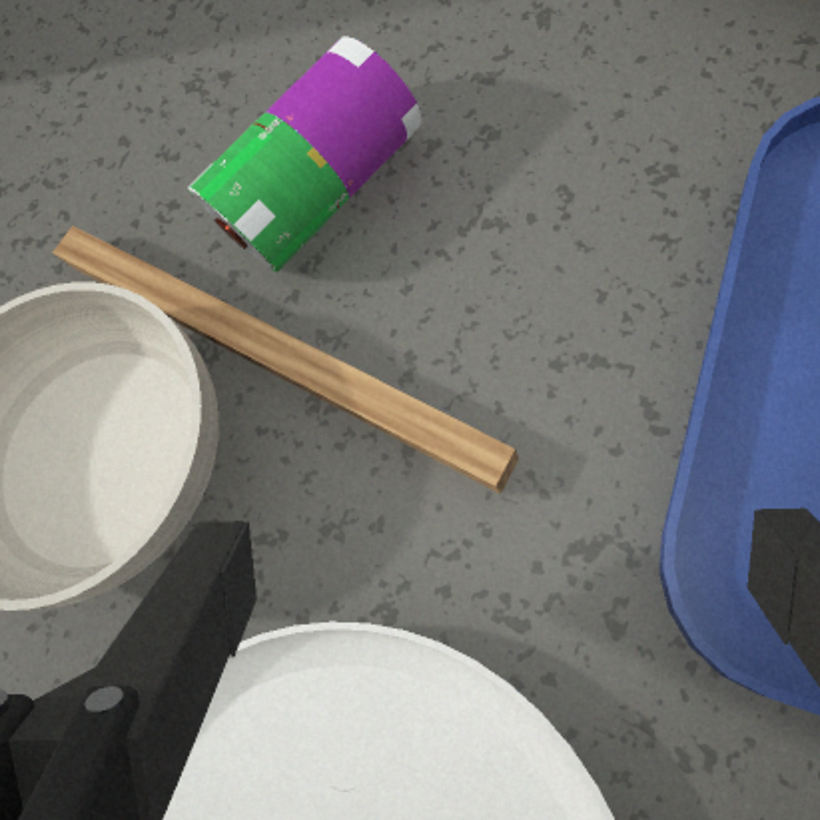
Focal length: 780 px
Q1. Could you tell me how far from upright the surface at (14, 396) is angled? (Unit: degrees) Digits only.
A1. 38

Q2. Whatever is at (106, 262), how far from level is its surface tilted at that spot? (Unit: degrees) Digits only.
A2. 0

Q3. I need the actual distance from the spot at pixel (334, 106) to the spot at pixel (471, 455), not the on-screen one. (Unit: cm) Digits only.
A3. 9.9

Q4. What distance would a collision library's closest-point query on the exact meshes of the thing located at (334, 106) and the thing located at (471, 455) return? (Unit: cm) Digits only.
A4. 1.5

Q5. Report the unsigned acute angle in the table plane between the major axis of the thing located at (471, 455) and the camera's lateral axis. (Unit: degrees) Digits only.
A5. 30

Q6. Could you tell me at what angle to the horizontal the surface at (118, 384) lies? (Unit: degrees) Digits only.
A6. 0

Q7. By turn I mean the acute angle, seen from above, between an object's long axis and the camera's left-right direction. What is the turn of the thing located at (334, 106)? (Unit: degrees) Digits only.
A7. 46

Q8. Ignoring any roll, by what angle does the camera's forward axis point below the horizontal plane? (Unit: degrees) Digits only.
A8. 70

